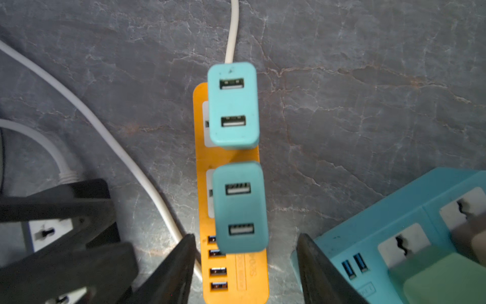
Which direction word would guide someone correctly about where the teal adapter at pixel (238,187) is relative to the blue power strip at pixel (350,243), left or right? -> left
To separate the teal adapter from the blue power strip by inserting the gripper between them, on which side of the blue power strip does it enter in the image, left or right? -> left
Of the statements the teal adapter is nearer or the blue power strip is nearer, regarding closeness to the lens, which one is an error? -> the blue power strip is nearer
To make the blue power strip as far from the camera as the teal adapter, which way would the blue power strip need to move, toward the camera or away from the camera? -> toward the camera
Which of the blue power strip or the teal adapter sits with a smaller gap to the image's lower border? -> the blue power strip
If a loop walks image rows from top to bottom, which of the blue power strip or the teal adapter does it hit last? -> the blue power strip
